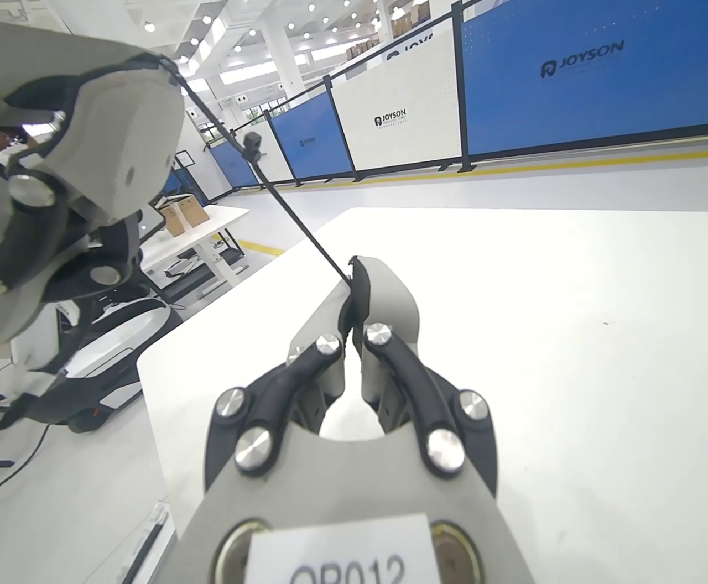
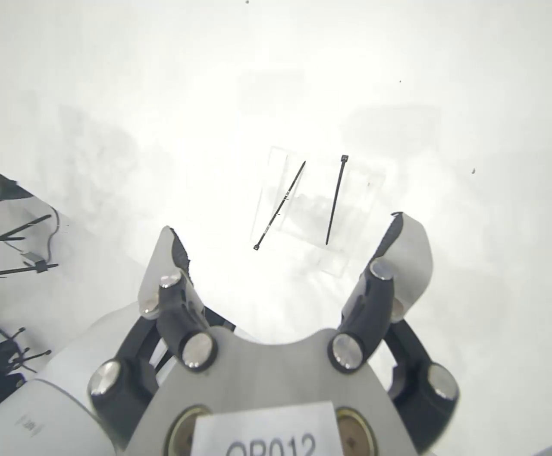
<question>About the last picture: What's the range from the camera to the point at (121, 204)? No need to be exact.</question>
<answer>approximately 12 inches</answer>
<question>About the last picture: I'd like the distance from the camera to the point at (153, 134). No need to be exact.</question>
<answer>approximately 10 inches</answer>
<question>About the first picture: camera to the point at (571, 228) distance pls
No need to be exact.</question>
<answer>approximately 14 inches</answer>
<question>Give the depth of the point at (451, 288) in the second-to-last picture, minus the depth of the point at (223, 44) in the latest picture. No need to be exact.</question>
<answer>5 inches</answer>
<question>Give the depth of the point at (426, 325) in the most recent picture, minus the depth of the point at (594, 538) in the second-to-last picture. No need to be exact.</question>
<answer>2 inches</answer>
